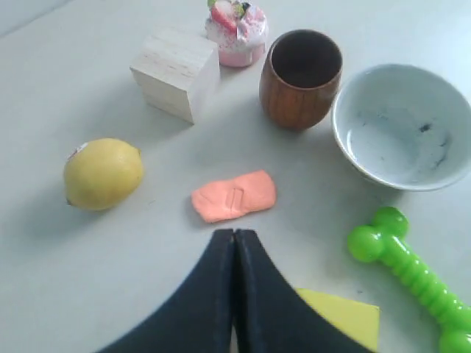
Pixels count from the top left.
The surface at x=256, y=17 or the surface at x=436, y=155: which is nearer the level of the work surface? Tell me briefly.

The surface at x=436, y=155 is lower.

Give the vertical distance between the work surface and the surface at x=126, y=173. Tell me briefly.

It's 45 mm up.

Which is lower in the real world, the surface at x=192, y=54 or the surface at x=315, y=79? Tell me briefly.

The surface at x=315, y=79 is lower.

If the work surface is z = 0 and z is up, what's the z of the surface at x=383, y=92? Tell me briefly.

Its height is 28 mm.

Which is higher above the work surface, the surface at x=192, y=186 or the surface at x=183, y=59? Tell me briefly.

It's the surface at x=183, y=59.

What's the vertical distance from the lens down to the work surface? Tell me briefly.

It's 335 mm up.

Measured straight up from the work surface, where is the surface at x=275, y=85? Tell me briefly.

It's 70 mm up.

